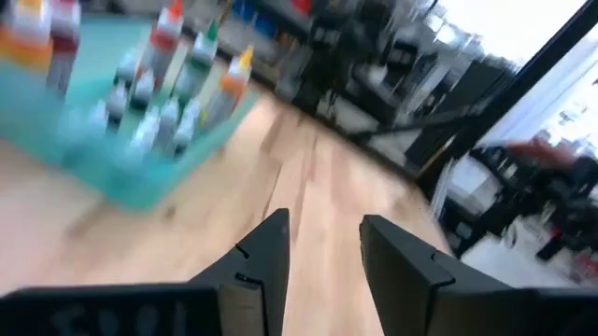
[request] What's the extra depth of point 43,96 beyond point 234,321? Tell me briefly.
[reply] Close to 177 mm.
[request] Please tell me the depth of point 249,217 as seen from the camera. Tell me briefly.
[reply] 327 mm.
[request] For this image, determine the depth of point 356,244. Tell me briefly.
[reply] Roughly 409 mm.
